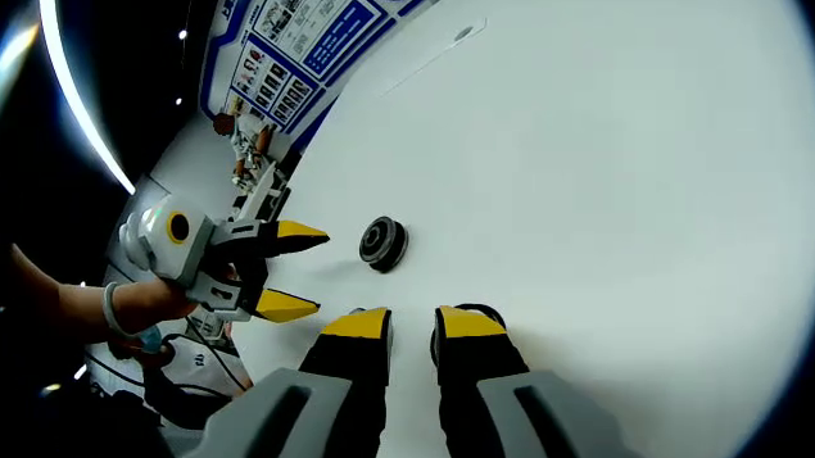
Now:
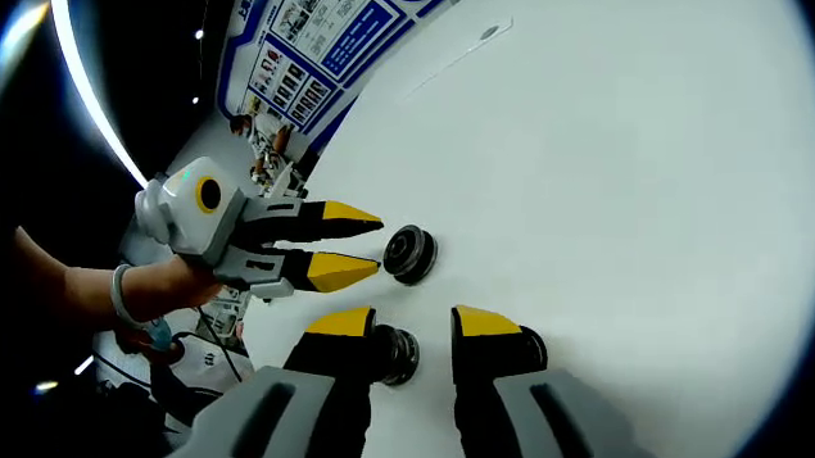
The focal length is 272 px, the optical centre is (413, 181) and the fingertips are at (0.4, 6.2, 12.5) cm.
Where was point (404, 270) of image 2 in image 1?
[377, 258]
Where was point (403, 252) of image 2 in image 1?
[376, 241]
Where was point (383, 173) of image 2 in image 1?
[360, 171]
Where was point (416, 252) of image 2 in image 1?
[387, 241]
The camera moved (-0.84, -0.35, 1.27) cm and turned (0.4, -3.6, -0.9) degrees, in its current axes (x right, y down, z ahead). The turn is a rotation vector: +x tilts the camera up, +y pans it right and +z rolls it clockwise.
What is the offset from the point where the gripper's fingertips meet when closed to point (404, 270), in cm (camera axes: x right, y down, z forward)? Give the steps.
In image 1: (377, 258)
Lens distortion: too large to triangulate
Depth: about 18.6 cm
Right of the camera: about -0.6 cm
Down from the camera: about 6.3 cm
Offset = (right, down, depth) - fingertips = (-0.6, 6.3, 18.6) - (0.4, 6.2, 12.5) = (-1.0, 0.1, 6.1) cm
Between the fingers? no
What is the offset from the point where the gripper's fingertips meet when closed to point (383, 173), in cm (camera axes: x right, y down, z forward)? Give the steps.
In image 1: (360, 171)
Lens distortion: small
Corrected for the turn = (360, 171) rotated by (-0.4, 3.6, 0.9) degrees = (378, 172)
Parallax in x = 378 - 383 = -5 px, too small to triangulate
Depth: about 36.8 cm
Right of the camera = (x - centre x) * depth / focal length = (383 - 413) * 36.8 / 272 = -4.1 cm
Down from the camera = (y - centre y) * depth / focal length = (173 - 181) * 36.8 / 272 = -1.1 cm
Offset = (right, down, depth) - fingertips = (-4.1, -1.1, 36.8) - (0.4, 6.2, 12.5) = (-4.5, -7.3, 24.3) cm
Between the fingers? no
